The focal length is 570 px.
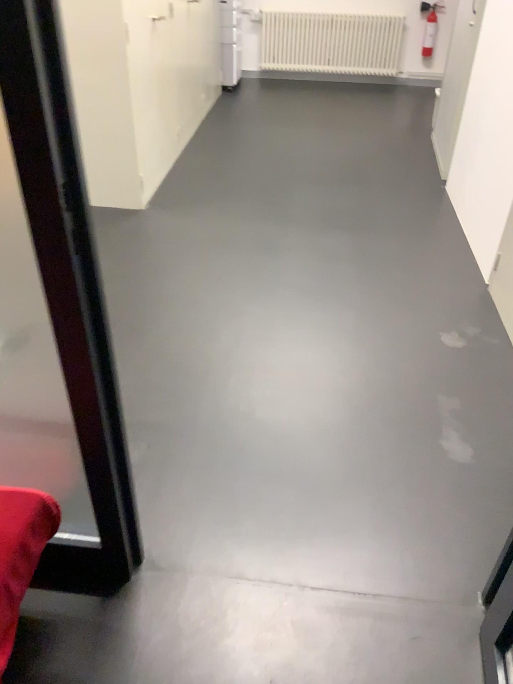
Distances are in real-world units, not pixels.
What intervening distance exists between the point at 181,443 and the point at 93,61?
220cm

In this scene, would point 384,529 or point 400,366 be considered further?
point 400,366

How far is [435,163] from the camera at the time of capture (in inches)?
161

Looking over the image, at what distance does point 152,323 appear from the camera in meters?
2.47

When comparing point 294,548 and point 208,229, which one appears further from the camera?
point 208,229

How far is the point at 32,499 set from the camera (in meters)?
1.28

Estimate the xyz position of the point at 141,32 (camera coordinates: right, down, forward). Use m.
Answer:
(-0.63, -1.68, 3.18)

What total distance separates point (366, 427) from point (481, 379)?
0.56 meters

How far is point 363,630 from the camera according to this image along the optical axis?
1.40 meters

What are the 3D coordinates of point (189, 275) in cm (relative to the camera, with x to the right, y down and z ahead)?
(-32, -29, 280)

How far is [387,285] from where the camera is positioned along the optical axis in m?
2.78

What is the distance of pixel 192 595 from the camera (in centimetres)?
146

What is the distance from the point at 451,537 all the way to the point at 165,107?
3.44 m

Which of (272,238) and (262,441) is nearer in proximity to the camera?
(262,441)

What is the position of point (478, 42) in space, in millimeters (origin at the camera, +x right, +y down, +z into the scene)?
(1198, -1569, 3072)

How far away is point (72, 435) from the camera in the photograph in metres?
1.41

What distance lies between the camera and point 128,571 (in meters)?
1.50

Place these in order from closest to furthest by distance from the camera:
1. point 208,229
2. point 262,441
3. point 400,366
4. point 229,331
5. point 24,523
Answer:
point 24,523 → point 262,441 → point 400,366 → point 229,331 → point 208,229

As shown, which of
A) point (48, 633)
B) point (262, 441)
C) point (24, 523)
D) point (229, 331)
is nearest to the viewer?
point (24, 523)

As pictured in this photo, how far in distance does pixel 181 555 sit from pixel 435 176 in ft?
10.8

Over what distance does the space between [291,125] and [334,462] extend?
3.80m

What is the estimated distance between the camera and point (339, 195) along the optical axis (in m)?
3.69

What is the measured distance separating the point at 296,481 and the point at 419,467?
1.32 feet
